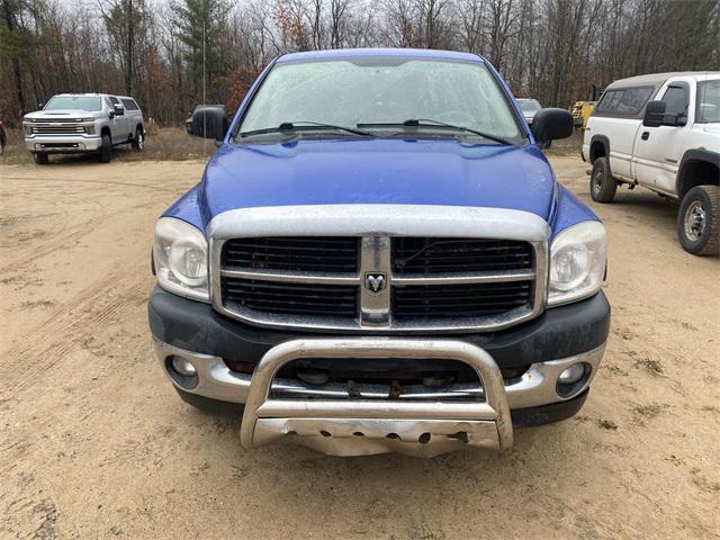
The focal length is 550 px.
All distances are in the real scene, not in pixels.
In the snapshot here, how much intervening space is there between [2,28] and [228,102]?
44.1ft

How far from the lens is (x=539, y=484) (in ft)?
8.32

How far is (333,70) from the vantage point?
366 centimetres

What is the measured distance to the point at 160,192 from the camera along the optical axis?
34.8ft

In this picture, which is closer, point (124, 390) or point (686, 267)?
point (124, 390)

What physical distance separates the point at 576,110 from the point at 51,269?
25129 millimetres

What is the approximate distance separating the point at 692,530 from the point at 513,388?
3.21 feet

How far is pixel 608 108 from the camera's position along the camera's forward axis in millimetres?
8961

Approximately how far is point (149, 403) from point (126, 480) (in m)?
0.67

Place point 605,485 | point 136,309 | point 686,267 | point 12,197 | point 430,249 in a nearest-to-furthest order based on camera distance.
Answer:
1. point 430,249
2. point 605,485
3. point 136,309
4. point 686,267
5. point 12,197

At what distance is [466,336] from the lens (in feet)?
7.00

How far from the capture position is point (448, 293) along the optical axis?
2.13 m

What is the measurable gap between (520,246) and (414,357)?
0.58 metres

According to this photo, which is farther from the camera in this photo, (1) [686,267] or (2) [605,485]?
(1) [686,267]

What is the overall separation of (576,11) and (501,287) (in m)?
34.2

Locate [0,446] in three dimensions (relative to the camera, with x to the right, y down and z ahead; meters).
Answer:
(-1.78, 0.87, 2.74)

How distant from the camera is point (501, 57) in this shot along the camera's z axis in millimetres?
32656

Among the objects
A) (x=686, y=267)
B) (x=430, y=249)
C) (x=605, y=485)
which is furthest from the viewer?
(x=686, y=267)

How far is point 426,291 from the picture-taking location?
213cm

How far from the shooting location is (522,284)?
213cm

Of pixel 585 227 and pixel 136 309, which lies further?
pixel 136 309

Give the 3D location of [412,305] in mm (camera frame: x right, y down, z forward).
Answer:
(202, 137, 2135)

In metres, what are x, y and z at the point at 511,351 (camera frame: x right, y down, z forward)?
(0.57, 0.31, 2.10)
